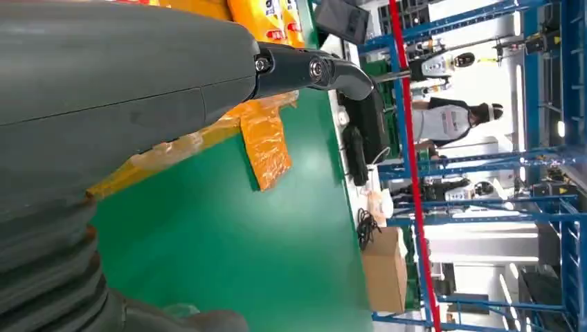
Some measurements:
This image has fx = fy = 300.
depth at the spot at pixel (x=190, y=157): 0.327 meters.
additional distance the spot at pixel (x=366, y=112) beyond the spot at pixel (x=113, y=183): 0.649 meters.
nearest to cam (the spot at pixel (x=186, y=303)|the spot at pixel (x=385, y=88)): The spot at pixel (x=186, y=303).
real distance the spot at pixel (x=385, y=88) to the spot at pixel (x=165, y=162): 2.097 meters.
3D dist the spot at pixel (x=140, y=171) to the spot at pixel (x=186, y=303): 0.144 meters.
